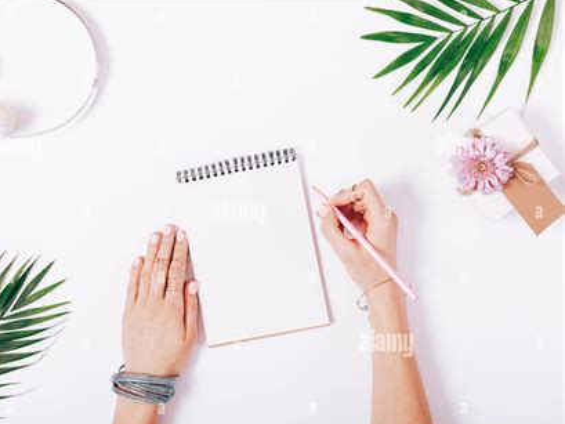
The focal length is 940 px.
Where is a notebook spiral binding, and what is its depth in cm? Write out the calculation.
Pixel: (236, 165)
Edges: (177, 177), (296, 153)
Apparent size = sqrt((296 - 177)^2 + (177 - 153)^2) = 121 px
True size ≈ 14.0 cm
Distance from the camera = focal length * true size / apparent size = 940 * 14.0 / 121 = 108.8 cm
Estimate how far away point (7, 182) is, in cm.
111.5
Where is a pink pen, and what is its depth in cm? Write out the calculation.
Pixel: (368, 246)
Edges: (312, 187), (415, 299)
Apparent size = sqrt((415 - 312)^2 + (299 - 187)^2) = 152 px
True size ≈ 16.9 cm
Distance from the camera = focal length * true size / apparent size = 940 * 16.9 / 152 = 104.5 cm
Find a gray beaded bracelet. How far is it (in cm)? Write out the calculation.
Pixel: (144, 387)
Edges: (111, 380), (174, 391)
Apparent size = sqrt((174 - 111)^2 + (391 - 380)^2) = 64 px
True size ≈ 7.4 cm
Distance from the camera = focal length * true size / apparent size = 940 * 7.4 / 64 = 108.7 cm
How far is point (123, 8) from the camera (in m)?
1.11
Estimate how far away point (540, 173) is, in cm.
107.2
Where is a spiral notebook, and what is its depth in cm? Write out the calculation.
Pixel: (252, 246)
Edges: (234, 158), (270, 334)
Apparent size = sqrt((270 - 234)^2 + (334 - 158)^2) = 180 px
True size ≈ 20.9 cm
Distance from the camera = focal length * true size / apparent size = 940 * 20.9 / 180 = 109.1 cm
